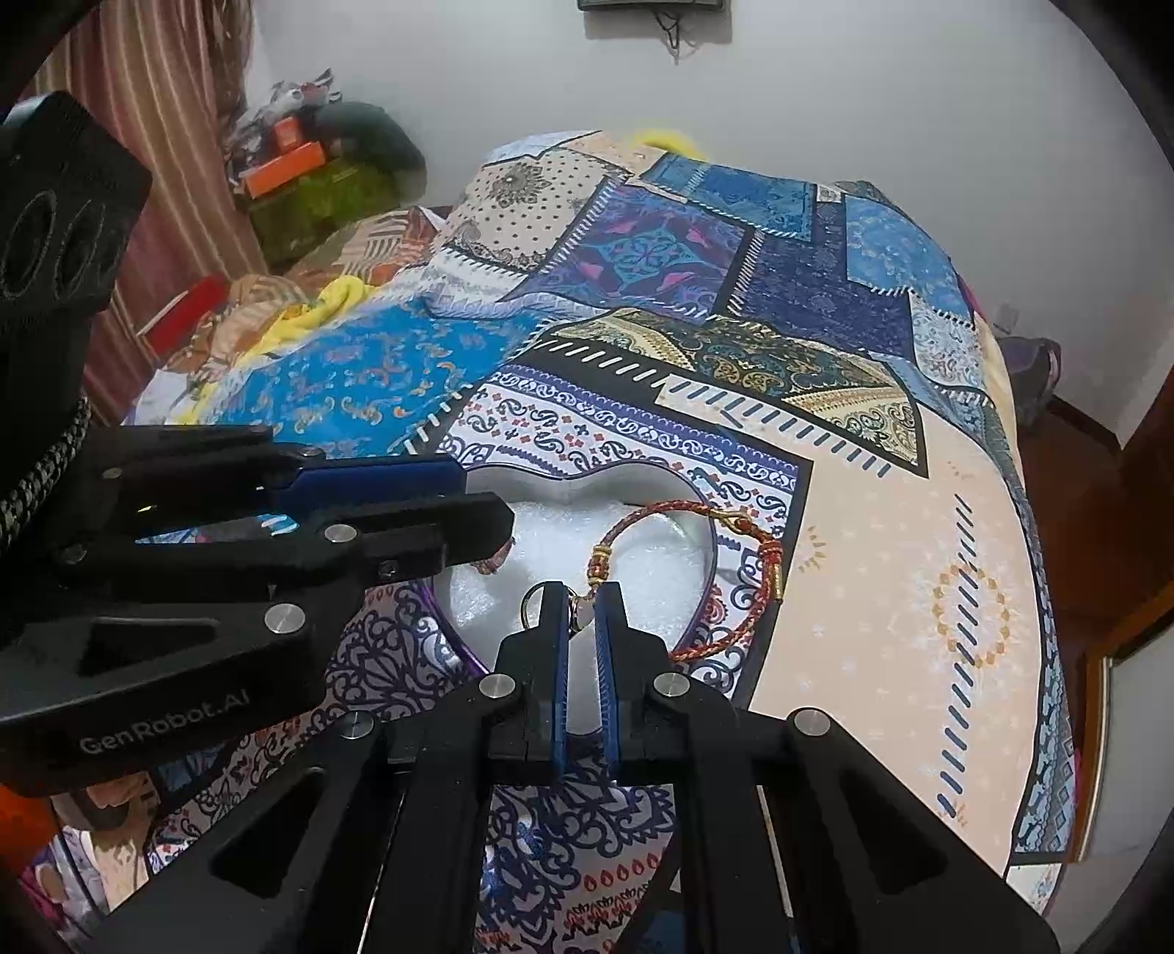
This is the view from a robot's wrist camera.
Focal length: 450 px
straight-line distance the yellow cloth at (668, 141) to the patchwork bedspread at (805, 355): 118.9 centimetres.
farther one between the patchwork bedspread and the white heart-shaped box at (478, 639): The patchwork bedspread.
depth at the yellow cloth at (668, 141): 102.1 centimetres.
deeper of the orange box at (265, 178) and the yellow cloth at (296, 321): The orange box.
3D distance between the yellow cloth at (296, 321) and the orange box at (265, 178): 111.9 centimetres.
